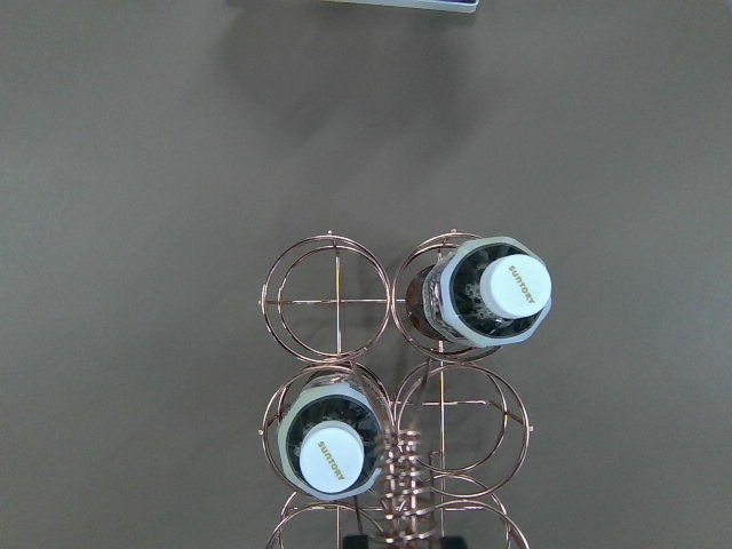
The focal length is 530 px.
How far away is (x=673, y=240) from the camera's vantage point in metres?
0.475

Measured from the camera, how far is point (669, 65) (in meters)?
0.470

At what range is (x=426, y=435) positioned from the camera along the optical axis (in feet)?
1.592

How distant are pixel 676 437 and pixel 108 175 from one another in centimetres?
56.8

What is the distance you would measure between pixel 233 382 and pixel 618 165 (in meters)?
0.398

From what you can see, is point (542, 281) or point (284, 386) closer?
point (542, 281)

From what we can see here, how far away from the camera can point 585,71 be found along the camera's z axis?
0.472 meters

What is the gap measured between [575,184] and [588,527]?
312 millimetres

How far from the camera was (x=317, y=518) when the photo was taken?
490 mm

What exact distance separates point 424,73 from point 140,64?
25.7 centimetres

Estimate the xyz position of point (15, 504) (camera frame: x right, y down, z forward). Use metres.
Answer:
(-0.330, 0.214, 0.497)

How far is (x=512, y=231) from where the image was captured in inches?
18.81

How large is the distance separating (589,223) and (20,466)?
1.871 ft

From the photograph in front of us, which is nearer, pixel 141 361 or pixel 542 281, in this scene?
pixel 542 281

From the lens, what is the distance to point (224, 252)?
19.08 inches

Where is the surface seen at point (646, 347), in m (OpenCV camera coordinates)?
(0.252, 0.062, 0.478)

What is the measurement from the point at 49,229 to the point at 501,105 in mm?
426

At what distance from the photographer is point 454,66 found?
47.4 centimetres

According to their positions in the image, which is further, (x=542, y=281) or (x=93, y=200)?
(x=93, y=200)

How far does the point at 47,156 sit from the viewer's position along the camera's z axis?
48.6 centimetres

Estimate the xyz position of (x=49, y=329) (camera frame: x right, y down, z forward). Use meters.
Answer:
(-0.293, 0.048, 0.490)
